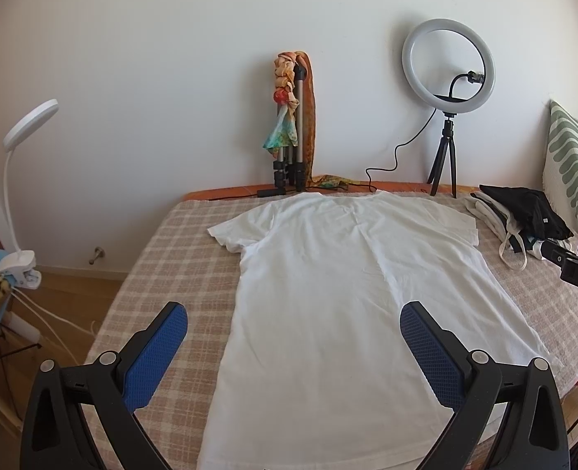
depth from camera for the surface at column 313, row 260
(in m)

~0.382 m

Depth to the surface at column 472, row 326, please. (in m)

~0.246 m

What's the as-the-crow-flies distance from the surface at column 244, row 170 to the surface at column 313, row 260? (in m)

~0.364 m

